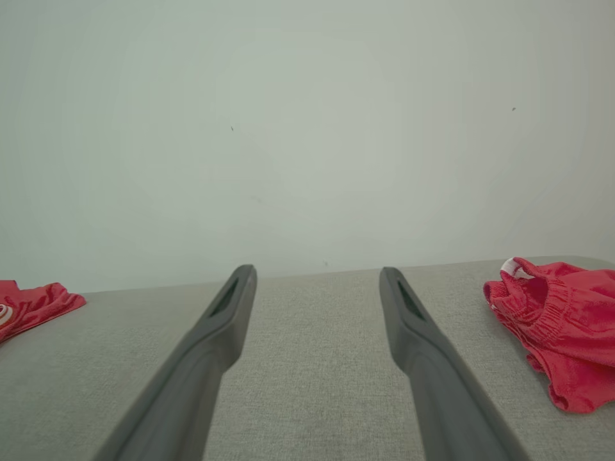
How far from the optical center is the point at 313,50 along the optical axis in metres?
0.64

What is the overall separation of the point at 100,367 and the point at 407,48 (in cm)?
69.5

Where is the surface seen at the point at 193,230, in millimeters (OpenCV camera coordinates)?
(-280, 1, 791)

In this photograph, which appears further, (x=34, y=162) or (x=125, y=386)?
(x=34, y=162)

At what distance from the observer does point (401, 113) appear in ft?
2.08

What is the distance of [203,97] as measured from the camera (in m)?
0.70

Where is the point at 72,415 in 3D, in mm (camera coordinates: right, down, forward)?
(-216, 170, 278)

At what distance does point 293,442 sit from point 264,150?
0.59 m

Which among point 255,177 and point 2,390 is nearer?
point 2,390

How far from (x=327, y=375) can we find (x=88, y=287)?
0.91 meters

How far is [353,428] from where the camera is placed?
21.5 centimetres

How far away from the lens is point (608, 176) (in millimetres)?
595

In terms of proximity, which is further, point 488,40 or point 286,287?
point 488,40

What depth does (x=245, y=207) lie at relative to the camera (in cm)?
75.0

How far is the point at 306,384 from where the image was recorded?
262 millimetres

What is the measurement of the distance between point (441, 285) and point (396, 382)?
0.17 metres

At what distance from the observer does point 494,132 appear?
61.2cm
